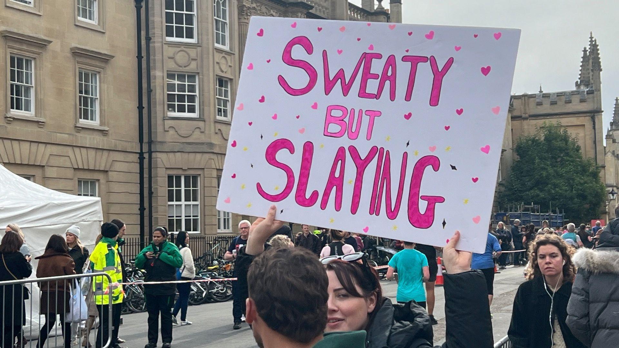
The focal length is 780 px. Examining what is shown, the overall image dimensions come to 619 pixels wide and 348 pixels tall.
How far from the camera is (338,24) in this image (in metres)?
3.62

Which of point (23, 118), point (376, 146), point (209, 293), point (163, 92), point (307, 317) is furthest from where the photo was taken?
point (163, 92)

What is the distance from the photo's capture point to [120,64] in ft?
89.1

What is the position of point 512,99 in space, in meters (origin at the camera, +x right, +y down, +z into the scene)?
(18.34, -6.70, 70.62)

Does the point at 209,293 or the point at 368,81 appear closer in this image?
the point at 368,81

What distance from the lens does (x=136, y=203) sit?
2758 cm

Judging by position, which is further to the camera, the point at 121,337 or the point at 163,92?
the point at 163,92

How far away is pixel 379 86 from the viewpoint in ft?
11.7

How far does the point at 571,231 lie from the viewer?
22312 mm

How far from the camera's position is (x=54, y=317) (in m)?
9.92

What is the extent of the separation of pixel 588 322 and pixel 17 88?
22.0m

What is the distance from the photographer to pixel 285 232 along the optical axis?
15047 millimetres

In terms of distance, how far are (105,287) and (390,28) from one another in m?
7.53

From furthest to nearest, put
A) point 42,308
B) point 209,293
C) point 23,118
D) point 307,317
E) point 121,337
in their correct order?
1. point 23,118
2. point 209,293
3. point 121,337
4. point 42,308
5. point 307,317

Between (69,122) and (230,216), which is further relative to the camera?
(230,216)

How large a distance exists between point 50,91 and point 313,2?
1613cm

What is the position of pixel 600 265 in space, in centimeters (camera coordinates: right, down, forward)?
(168, 53, 451)

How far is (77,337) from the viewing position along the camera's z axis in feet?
35.4

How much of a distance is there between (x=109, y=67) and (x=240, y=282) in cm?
2374

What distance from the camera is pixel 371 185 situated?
138 inches

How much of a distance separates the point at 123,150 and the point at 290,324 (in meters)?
26.0

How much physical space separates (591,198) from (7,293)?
55.4m

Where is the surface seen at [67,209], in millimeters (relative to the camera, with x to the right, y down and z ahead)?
(-4181, 616, 13547)
